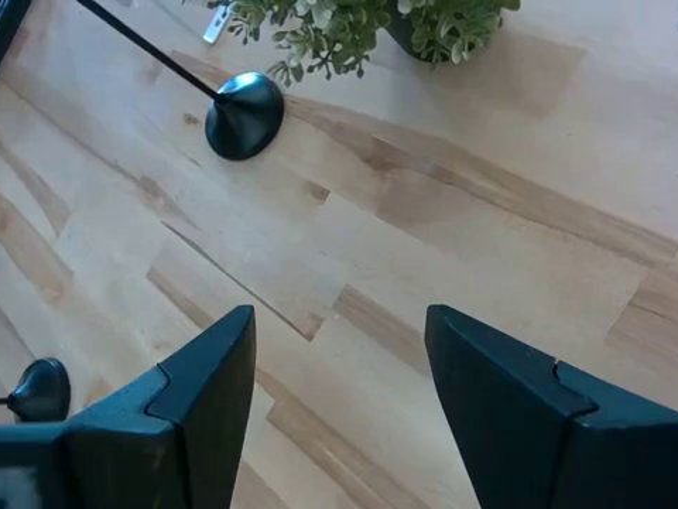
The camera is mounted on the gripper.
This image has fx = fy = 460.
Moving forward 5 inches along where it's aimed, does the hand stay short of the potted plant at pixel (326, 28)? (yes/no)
no
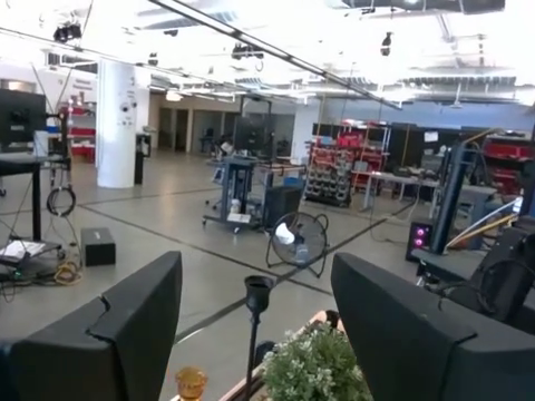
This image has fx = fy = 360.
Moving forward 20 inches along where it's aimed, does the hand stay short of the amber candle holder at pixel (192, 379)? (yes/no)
no
